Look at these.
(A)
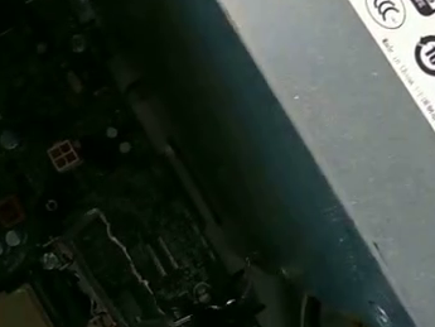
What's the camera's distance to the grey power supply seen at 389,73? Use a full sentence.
The camera is separated from the grey power supply seen at 389,73 by 8.1 centimetres.
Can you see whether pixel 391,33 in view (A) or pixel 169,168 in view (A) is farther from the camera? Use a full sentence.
Between pixel 391,33 in view (A) and pixel 169,168 in view (A), the one lying at greater depth is pixel 169,168 in view (A).
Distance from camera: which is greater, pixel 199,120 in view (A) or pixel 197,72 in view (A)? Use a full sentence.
Comparing pixel 197,72 in view (A) and pixel 199,120 in view (A), the more distant object is pixel 199,120 in view (A).
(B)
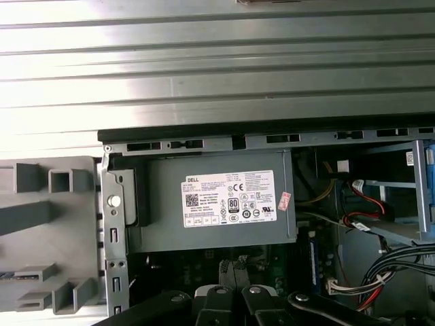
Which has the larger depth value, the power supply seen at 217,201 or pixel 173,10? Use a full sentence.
Seen from the camera, of the power supply seen at 217,201 and pixel 173,10 the further one is pixel 173,10.
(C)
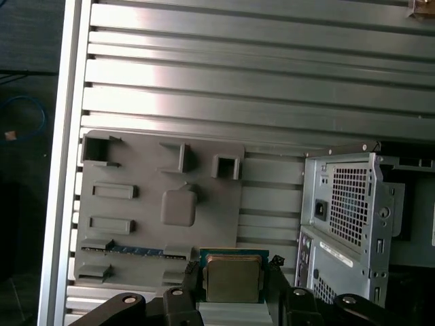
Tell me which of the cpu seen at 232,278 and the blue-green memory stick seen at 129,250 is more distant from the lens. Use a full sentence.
Between the cpu seen at 232,278 and the blue-green memory stick seen at 129,250, the object deeper in the scene is the blue-green memory stick.
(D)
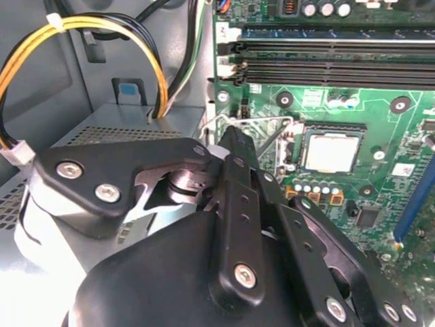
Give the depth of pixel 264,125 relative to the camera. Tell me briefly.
The range from the camera to pixel 264,125 is 20.1 centimetres.
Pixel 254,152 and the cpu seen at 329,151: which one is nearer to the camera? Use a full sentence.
Between pixel 254,152 and the cpu seen at 329,151, the one more in the foreground is pixel 254,152.
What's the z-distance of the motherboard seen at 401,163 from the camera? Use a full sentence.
From where the picture was taken, the motherboard seen at 401,163 is about 20.0 centimetres away.
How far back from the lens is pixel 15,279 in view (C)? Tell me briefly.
Pixel 15,279 in view (C) sits 121.5 centimetres from the camera.
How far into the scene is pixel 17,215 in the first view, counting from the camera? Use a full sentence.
The range from the camera to pixel 17,215 in the first view is 19.9 centimetres.
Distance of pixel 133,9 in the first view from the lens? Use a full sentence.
Seen from the camera, pixel 133,9 in the first view lies at a depth of 14.7 centimetres.
